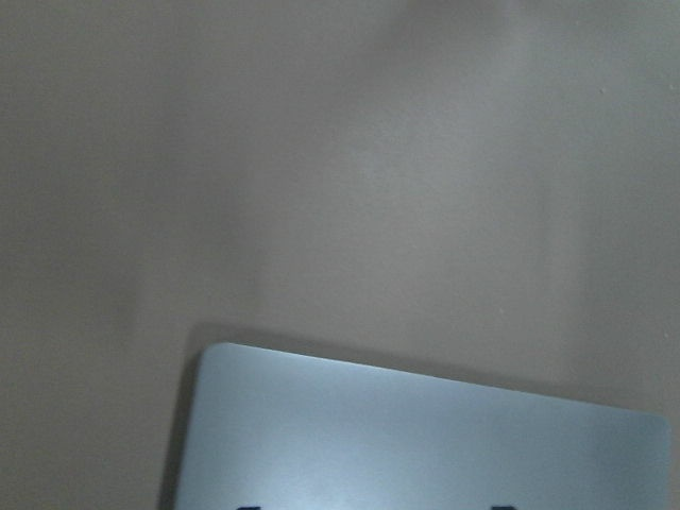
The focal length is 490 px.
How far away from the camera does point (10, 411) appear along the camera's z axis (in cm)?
20.5

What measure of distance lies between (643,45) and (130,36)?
14.39 inches

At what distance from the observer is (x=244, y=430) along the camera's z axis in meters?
0.230

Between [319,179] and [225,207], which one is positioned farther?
[319,179]

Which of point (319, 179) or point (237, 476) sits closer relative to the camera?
point (237, 476)

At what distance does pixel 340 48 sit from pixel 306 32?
0.021 m

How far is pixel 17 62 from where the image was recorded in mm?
221

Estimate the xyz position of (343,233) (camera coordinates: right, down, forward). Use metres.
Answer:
(0.002, -0.013, 0.269)

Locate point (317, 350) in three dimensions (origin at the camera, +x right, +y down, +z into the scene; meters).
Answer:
(-0.012, 0.048, 0.256)

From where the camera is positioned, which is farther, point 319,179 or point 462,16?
point 462,16

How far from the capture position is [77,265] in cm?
22.0

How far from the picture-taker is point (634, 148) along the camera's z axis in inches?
14.17

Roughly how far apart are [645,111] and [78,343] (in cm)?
40.4

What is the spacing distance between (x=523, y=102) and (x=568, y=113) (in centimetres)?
3.9

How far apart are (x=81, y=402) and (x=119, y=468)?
3.4cm

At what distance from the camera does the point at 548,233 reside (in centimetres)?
32.1

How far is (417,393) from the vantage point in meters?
0.264

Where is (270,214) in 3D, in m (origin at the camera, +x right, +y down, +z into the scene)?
(-0.036, -0.023, 0.255)

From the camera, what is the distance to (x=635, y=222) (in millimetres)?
351

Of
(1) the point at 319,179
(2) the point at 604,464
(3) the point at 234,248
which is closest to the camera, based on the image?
(3) the point at 234,248

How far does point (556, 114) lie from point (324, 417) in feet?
0.825

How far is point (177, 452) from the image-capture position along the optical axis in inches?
8.84

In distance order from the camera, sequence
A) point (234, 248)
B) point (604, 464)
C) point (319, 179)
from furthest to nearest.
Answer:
1. point (604, 464)
2. point (319, 179)
3. point (234, 248)
